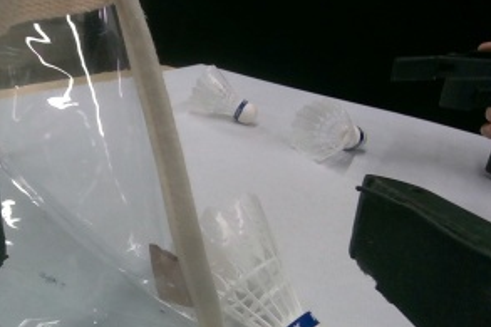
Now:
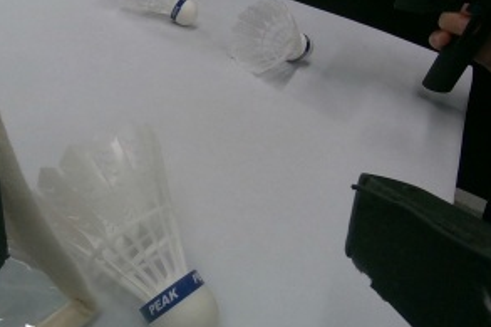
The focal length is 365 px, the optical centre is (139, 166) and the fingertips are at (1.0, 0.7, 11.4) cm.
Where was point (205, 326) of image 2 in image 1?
out of view
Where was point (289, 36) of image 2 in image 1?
[343, 128]
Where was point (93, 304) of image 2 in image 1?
out of view
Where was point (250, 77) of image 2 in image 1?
[313, 164]
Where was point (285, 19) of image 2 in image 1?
[338, 114]
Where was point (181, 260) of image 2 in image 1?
[297, 303]
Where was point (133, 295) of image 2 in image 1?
out of view
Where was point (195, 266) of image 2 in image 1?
[308, 309]
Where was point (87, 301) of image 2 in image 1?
out of view
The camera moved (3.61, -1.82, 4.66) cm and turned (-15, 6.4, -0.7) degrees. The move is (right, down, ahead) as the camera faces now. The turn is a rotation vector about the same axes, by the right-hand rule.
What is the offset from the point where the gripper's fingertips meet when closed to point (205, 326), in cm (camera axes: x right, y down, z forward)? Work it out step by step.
Same point in image 1: out of view, so can't triangulate
Depth by eye ≈ 13.1 cm
Right of the camera = (x − centre x) × depth / focal length = (205 − 139) × 13.1 / 365 = 2.4 cm
Down from the camera = (y − centre y) × depth / focal length = (326 − 166) × 13.1 / 365 = 5.7 cm
Offset = (right, down, depth) − fingertips = (2.4, 5.7, 13.1) − (1.0, 0.7, 11.4) = (1.4, 5.0, 1.7) cm
Between the fingers? no
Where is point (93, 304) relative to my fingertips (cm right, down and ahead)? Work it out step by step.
Same point in image 1: out of view, so can't triangulate
Depth by eye ≈ 14.0 cm
Right of the camera = (x − centre x) × depth / focal length = (93 − 139) × 14.0 / 365 = -1.8 cm
Down from the camera = (y − centre y) × depth / focal length = (304 − 166) × 14.0 / 365 = 5.3 cm
Offset = (right, down, depth) − fingertips = (-1.8, 5.3, 14.0) − (1.0, 0.7, 11.4) = (-2.8, 4.6, 2.6) cm
Between the fingers? no
